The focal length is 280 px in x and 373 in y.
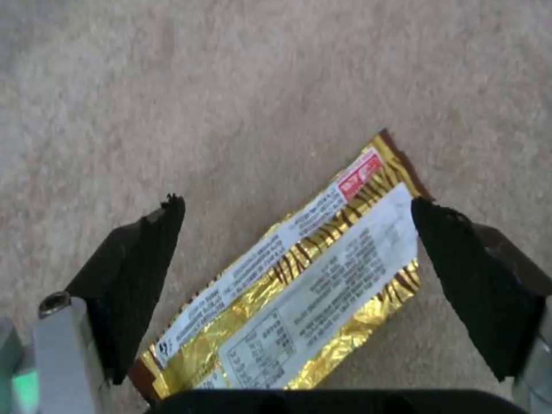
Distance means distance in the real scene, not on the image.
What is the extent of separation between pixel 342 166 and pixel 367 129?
2.7 cm

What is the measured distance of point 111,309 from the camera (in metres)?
0.074

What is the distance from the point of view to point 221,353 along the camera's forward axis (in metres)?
0.148

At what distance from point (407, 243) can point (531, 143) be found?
0.344 feet

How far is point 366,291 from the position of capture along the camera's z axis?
0.510 feet

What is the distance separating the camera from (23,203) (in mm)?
201

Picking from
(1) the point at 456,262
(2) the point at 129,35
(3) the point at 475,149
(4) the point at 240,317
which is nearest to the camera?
(1) the point at 456,262

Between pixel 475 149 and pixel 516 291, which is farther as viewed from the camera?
pixel 475 149

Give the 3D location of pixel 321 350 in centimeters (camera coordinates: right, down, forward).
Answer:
(2.4, 5.7, 15.0)

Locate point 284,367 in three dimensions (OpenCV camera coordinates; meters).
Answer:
(0.004, 0.062, 0.146)

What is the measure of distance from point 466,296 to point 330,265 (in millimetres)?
71

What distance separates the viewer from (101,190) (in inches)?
7.83

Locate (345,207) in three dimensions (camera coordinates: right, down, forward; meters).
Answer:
(0.041, -0.001, 0.166)

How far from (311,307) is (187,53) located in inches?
6.61

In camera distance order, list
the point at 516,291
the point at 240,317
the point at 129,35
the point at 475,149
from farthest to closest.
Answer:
the point at 129,35 → the point at 475,149 → the point at 240,317 → the point at 516,291

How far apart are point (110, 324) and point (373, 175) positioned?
148 mm

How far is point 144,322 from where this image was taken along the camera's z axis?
0.092 metres

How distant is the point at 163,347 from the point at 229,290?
4.6cm

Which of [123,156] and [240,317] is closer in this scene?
[240,317]

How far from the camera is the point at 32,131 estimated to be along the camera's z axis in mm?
211

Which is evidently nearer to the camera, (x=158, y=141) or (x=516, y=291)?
(x=516, y=291)

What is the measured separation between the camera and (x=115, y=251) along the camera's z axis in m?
0.084

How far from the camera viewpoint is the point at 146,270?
9.2 cm
